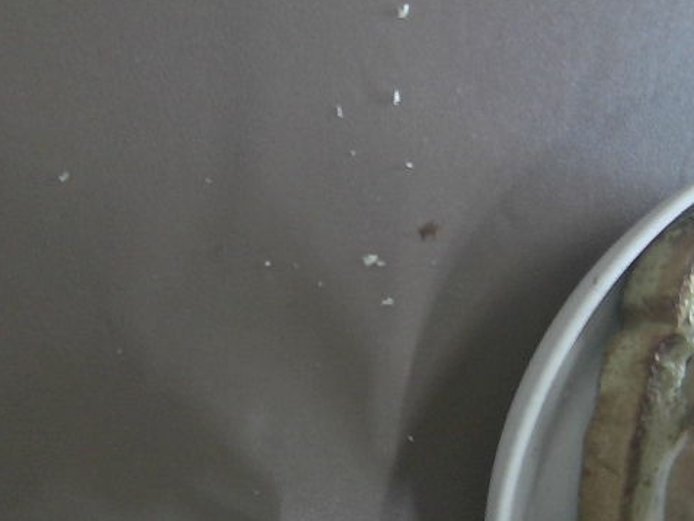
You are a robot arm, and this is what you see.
Estimate, in the real 3D scene, the distance from pixel (652,61) to pixel (77,251). In m, please. Just the number.
=> 0.151
Estimate, in the real 3D scene, the distance from pixel (422,242) to pixel (347,29). In m, please. Just the number.
=> 0.052
Estimate, in the real 3D scene, the distance from pixel (220,309) to pixel (603,90). In m, please. Just the number.
=> 0.113
Is pixel (652,61) nearer the camera than pixel (77,251) is?
=> No.
depth of pixel (603,90)
In m, please. Just the number.
=> 0.176
